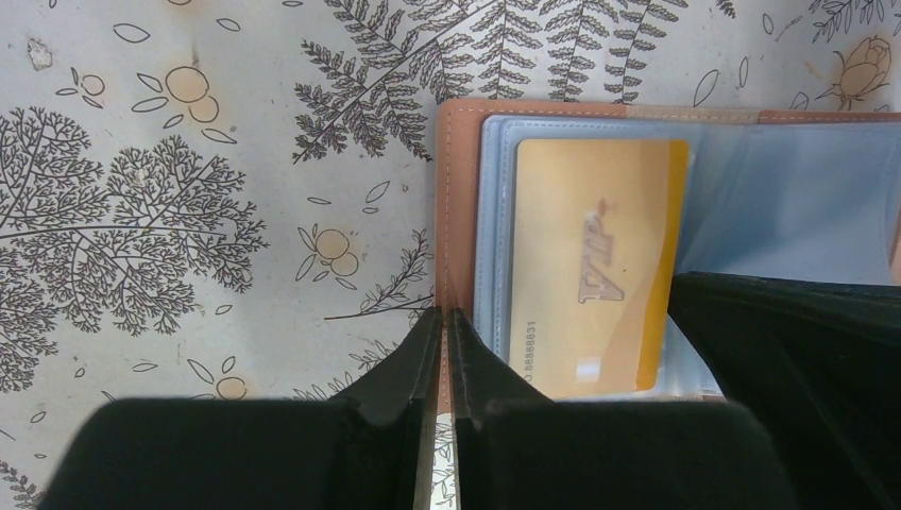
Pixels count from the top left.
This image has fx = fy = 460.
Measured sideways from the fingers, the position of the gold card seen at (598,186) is 1.8 in to the right.
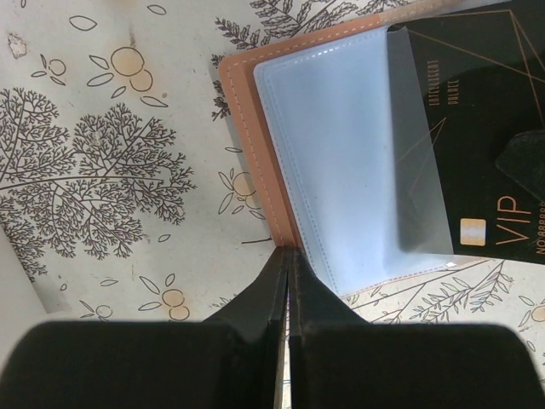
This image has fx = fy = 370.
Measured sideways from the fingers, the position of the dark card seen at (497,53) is 2.5 in to the right.
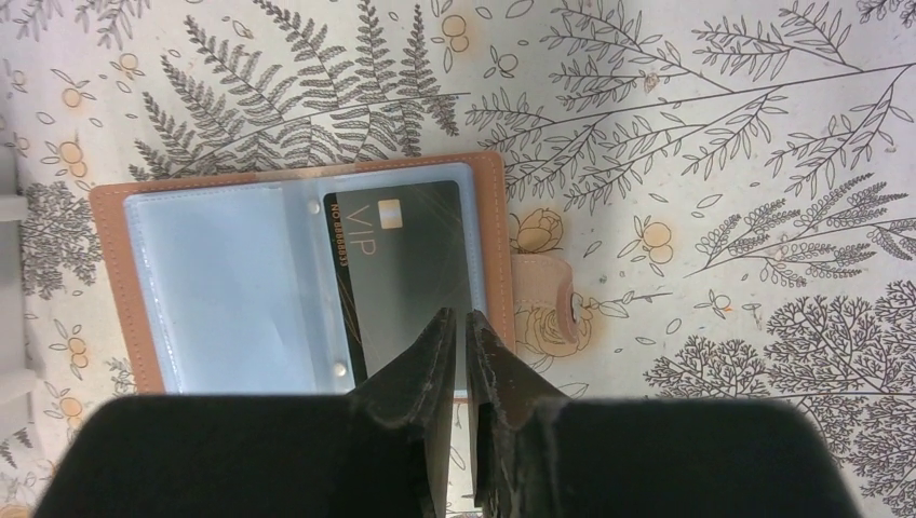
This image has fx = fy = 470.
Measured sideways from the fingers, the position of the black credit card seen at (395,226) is 1.0 in to the left.
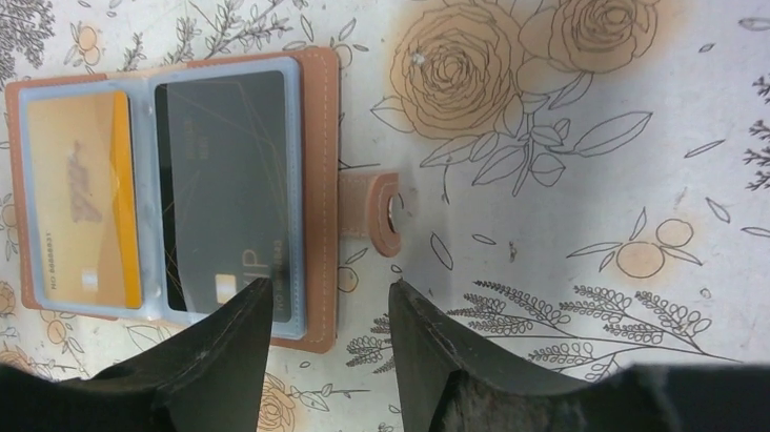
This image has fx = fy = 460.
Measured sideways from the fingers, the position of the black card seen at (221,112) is 1.5 in to the left.
